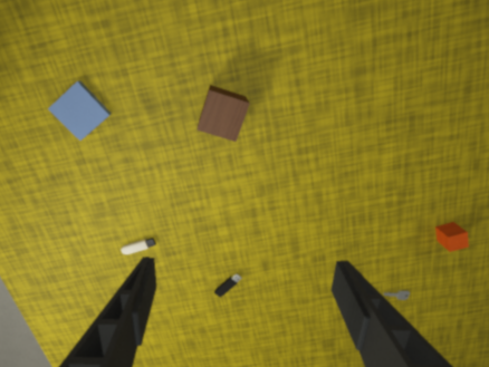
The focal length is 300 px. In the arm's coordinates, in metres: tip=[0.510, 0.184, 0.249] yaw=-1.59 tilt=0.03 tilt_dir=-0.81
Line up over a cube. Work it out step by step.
Cube: pixel (223, 113)
Going straight down, the gripper lands at: (225, 125)
Offset right in the image ~ -0.003 m
Offset up in the image ~ 0.015 m
Image right, in the arm's axes = (cos(yaw), sin(yaw)) = (cos(-1.59), sin(-1.59)) = (-0.019, -1.000)
Image up, in the arm's axes = (-sin(yaw), cos(yaw)) = (1.000, -0.019)
Move = offset right * image right + offset up * image up = -0.003 * (-0.019, -1.000) + 0.015 * (1.000, -0.019) = (0.015, 0.003) m
New position = tip + move = (0.510, 0.184) + (0.015, 0.003) = (0.525, 0.187) m
Length of the move = sqrt(0.015**2 + 0.003**2) = 0.015 m
Lined up before the move (within 0.02 m)? 0.015 < 0.02, so yes
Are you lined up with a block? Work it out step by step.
Block: pixel (452, 237)
Going straight down, the gripper lands at: (225, 125)
Offset right in the image ~ 0.323 m
Offset up in the image ~ -0.165 m
Image right, in the arm's axes = (cos(yaw), sin(yaw)) = (cos(-1.59), sin(-1.59)) = (-0.019, -1.000)
Image up, in the arm's axes = (-sin(yaw), cos(yaw)) = (1.000, -0.019)
Move = offset right * image right + offset up * image up = 0.323 * (-0.019, -1.000) + (-0.165) * (1.000, -0.019) = (-0.171, -0.320) m
New position = tip + move = (0.510, 0.184) + (-0.171, -0.320) = (0.339, -0.136) m
Length of the move = sqrt((-0.171)**2 + (-0.320)**2) = 0.363 m
Lined up (within 0.02 m)? 0.363 >= 0.02, so no
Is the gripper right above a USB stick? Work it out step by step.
USB stick: pixel (137, 245)
Going straight down, the gripper lands at: (225, 125)
Offset right in the image ~ -0.126 m
Offset up in the image ~ -0.195 m
Image right, in the arm's axes = (cos(yaw), sin(yaw)) = (cos(-1.59), sin(-1.59)) = (-0.019, -1.000)
Image up, in the arm's axes = (-sin(yaw), cos(yaw)) = (1.000, -0.019)
Move = offset right * image right + offset up * image up = -0.126 * (-0.019, -1.000) + (-0.195) * (1.000, -0.019) = (-0.193, 0.130) m
New position = tip + move = (0.510, 0.184) + (-0.193, 0.130) = (0.317, 0.314) m
Length of the move = sqrt((-0.193)**2 + 0.130**2) = 0.233 m
Lined up (within 0.02 m)? 0.233 >= 0.02, so no
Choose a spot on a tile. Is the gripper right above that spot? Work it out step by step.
Tile: pixel (79, 110)
Going straight down, the gripper lands at: (225, 125)
Offset right in the image ~ -0.182 m
Offset up in the image ~ 0.009 m
Image right, in the arm's axes = (cos(yaw), sin(yaw)) = (cos(-1.59), sin(-1.59)) = (-0.019, -1.000)
Image up, in the arm's axes = (-sin(yaw), cos(yaw)) = (1.000, -0.019)
Move = offset right * image right + offset up * image up = -0.182 * (-0.019, -1.000) + 0.009 * (1.000, -0.019) = (0.012, 0.182) m
New position = tip + move = (0.510, 0.184) + (0.012, 0.182) = (0.522, 0.366) m
Length of the move = sqrt(0.012**2 + 0.182**2) = 0.182 m
Lined up (within 0.02 m)? 0.182 >= 0.02, so no
